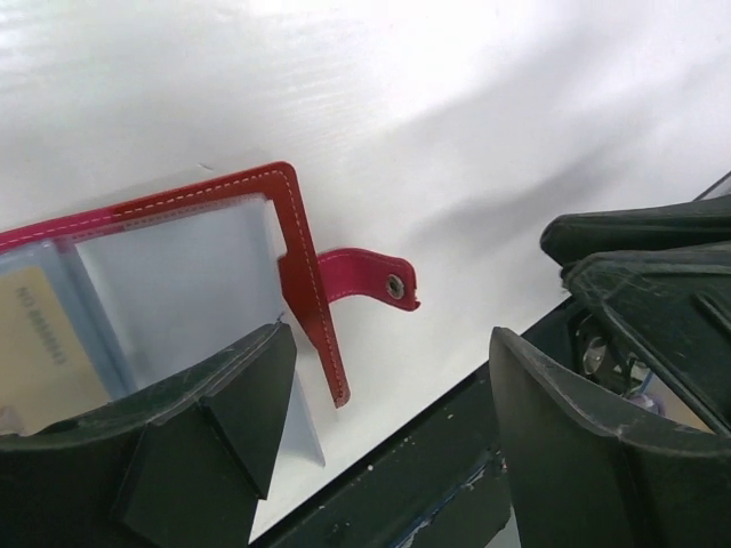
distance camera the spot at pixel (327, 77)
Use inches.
That's 7.5 in.
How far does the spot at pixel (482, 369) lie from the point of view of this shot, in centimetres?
That's 29.1 cm.
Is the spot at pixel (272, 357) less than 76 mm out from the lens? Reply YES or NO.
NO
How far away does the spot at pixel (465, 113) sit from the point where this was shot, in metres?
0.235 m.
